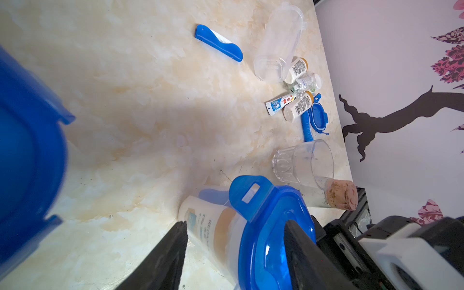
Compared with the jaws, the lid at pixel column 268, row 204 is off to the right.
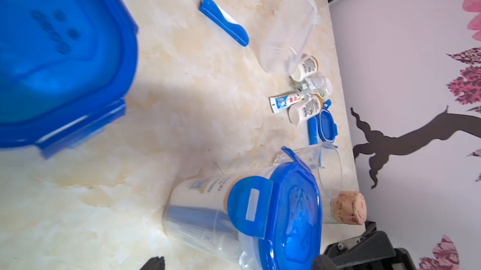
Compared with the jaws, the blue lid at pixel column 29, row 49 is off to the left.
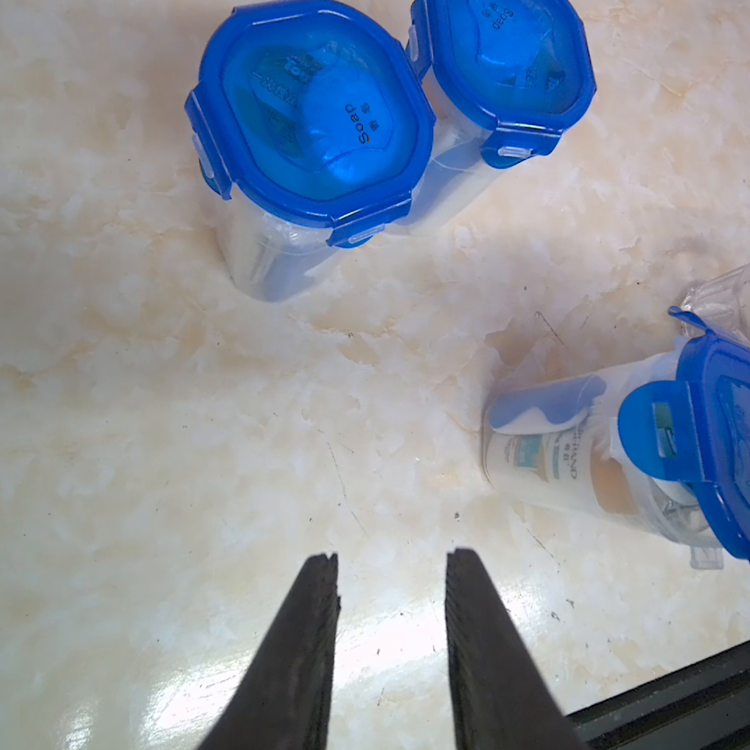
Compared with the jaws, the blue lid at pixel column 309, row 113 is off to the left.
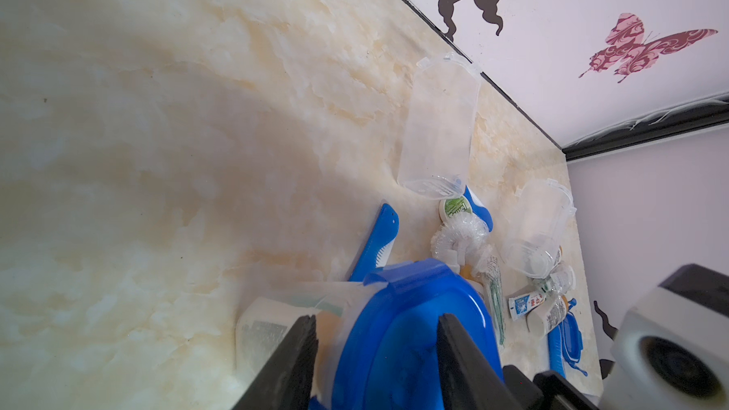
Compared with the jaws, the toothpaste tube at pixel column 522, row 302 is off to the right.
